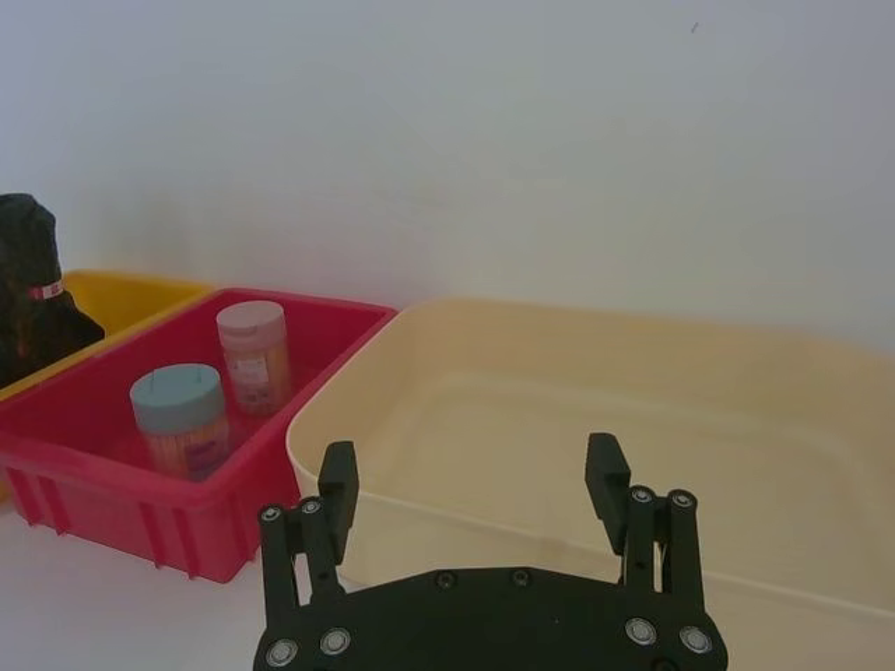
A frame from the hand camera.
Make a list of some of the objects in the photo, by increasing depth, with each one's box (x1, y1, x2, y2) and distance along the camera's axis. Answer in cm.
red plastic basket: [0, 289, 394, 582]; 28.2 cm
jar with teal lid: [130, 363, 231, 481]; 30.5 cm
jar with pink lid: [217, 301, 292, 415]; 40.2 cm
beige plastic bin: [288, 299, 895, 671]; 42.8 cm
black plastic bag: [0, 194, 105, 387]; 44.5 cm
yellow plastic basket: [0, 270, 213, 403]; 53.7 cm

